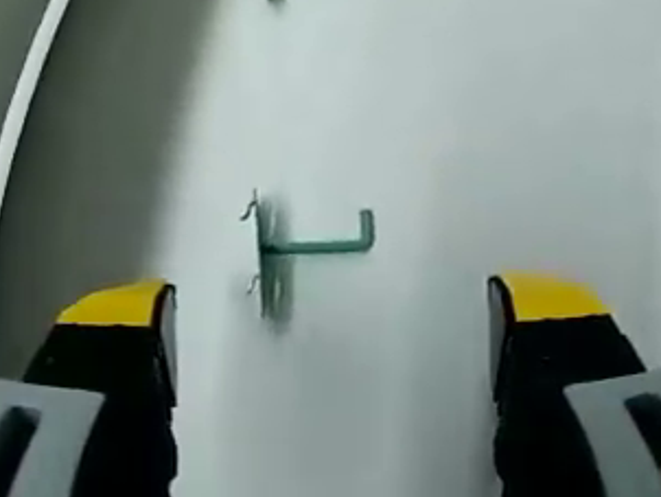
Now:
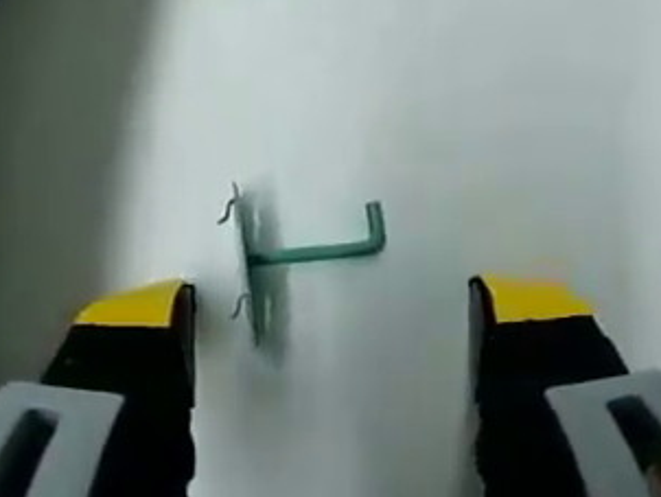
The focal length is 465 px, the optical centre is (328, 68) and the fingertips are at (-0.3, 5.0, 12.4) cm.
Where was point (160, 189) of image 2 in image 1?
[196, 192]
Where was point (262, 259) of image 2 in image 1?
[274, 249]
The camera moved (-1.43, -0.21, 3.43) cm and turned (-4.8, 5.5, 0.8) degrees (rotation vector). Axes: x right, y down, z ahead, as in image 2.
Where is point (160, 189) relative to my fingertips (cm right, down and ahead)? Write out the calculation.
In image 1: (196, 192)
Lens distortion: noticeable, but triangulation still works here
Corrected for the turn = (196, 192) rotated by (4.8, -5.5, -0.8) degrees = (151, 157)
Shift in y = 157 - 189 = -32 px
Pixels from centre = 157 - 68 = 89 px
Depth = (focal length * move down - pixels from centre * move ahead) / shift = (465 * (-0.21) - 89 * 3.43) / (-32) = (-97.65 - 305.27) / (-32) = -402.92 / (-32) = 12.6 cm
Right of the camera: about -4.9 cm
Down from the camera: about 3.5 cm
From the fingertips = (right, down, depth) - fingertips = (-4.9, 3.5, 12.6) - (-0.3, 5.0, 12.4) = (-4.6, -1.5, 0.2) cm
Between the fingers? maybe
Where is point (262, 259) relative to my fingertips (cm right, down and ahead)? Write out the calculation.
In image 1: (274, 249)
Lens distortion: noticeable, but triangulation still works here
Corrected for the turn = (274, 249) rotated by (4.8, -5.5, -0.8) degrees = (233, 209)
Shift in y = 209 - 259 = -50 px
Pixels from centre = 209 - 68 = 141 px
Depth = (focal length * move down - pixels from centre * move ahead) / shift = (465 * (-0.21) - 141 * 3.43) / (-50) = (-97.65 - 483.63) / (-50) = -581.28 / (-50) = 11.6 cm
Right of the camera: about -1.8 cm
Down from the camera: about 5.1 cm
From the fingertips = (right, down, depth) - fingertips = (-1.8, 5.1, 11.6) - (-0.3, 5.0, 12.4) = (-1.5, 0.1, -0.8) cm
Between the fingers? yes
